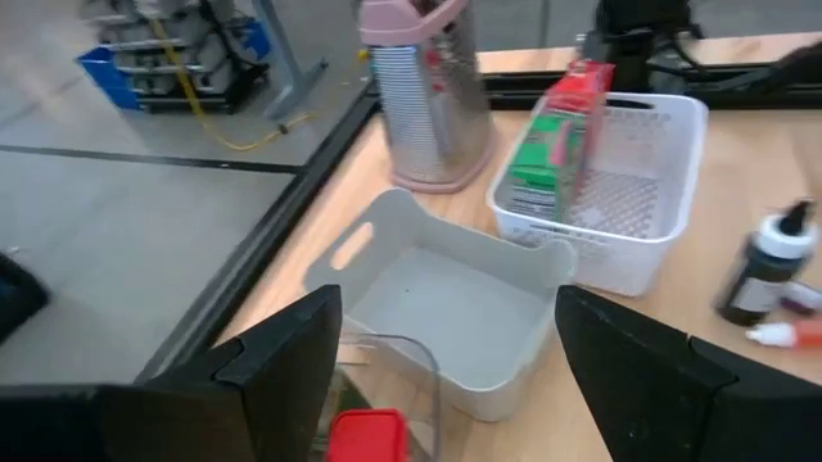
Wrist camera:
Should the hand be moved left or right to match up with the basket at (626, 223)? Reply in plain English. With the gripper as reference, the basket at (626, 223) sits to the right.
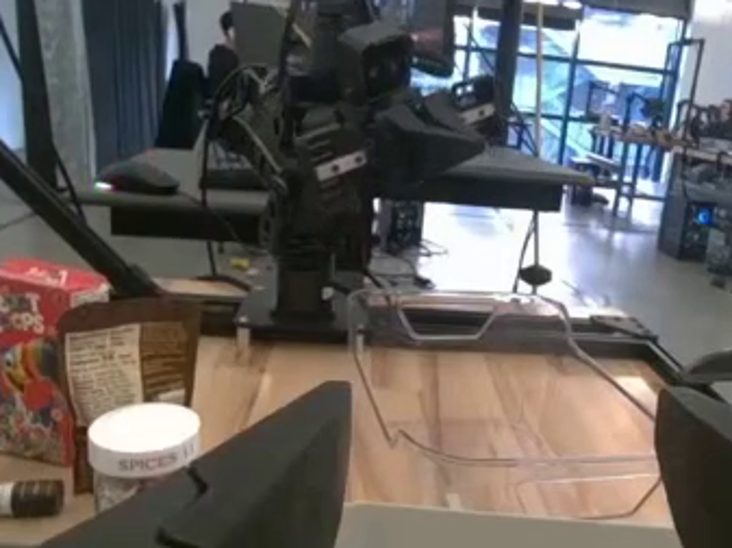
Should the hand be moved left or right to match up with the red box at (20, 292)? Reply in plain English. With the gripper as reference, the red box at (20, 292) sits to the left.
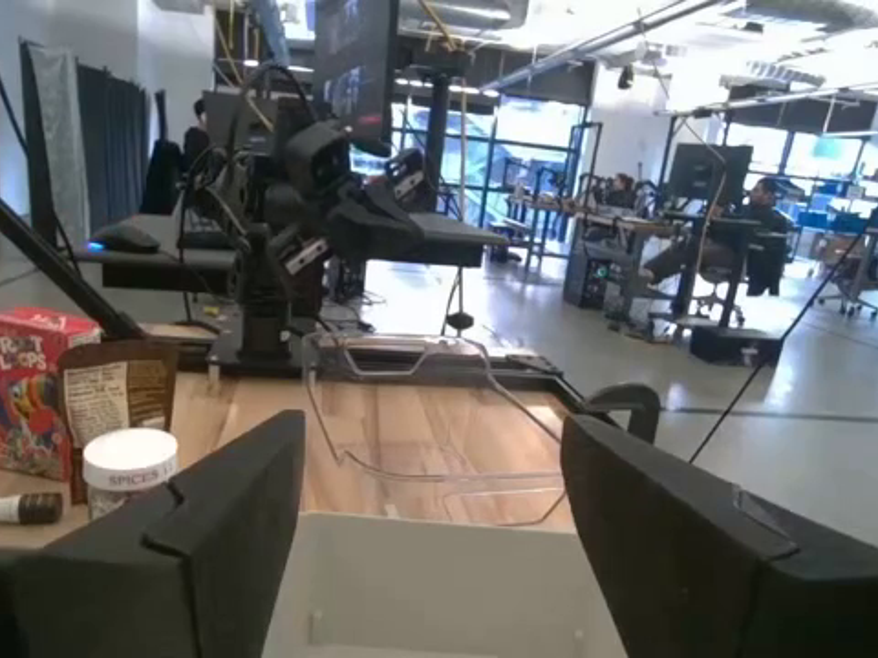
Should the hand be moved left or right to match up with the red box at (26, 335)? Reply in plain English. With the gripper as reference, the red box at (26, 335) sits to the left.
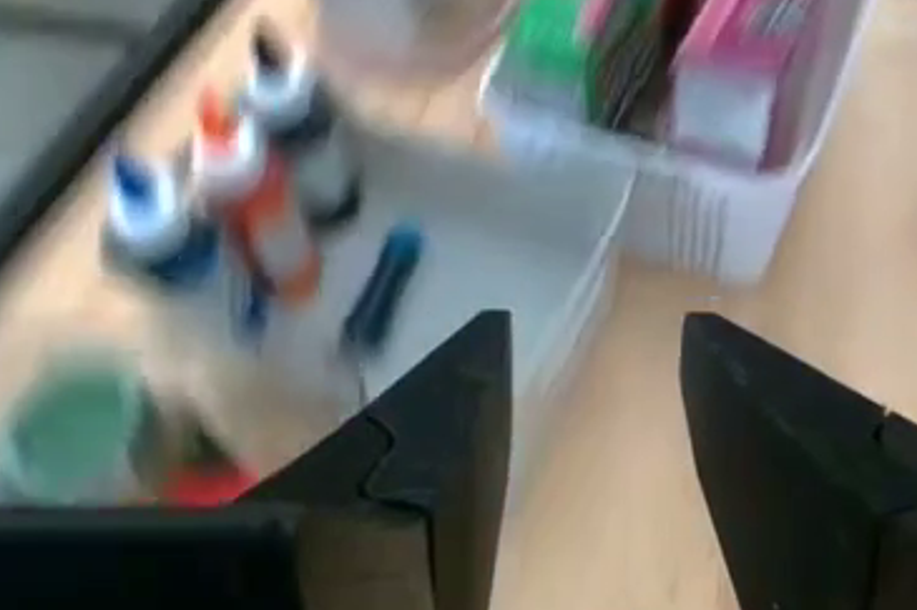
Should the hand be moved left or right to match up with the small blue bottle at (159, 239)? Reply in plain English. With the gripper as reference, the small blue bottle at (159, 239) sits to the left.
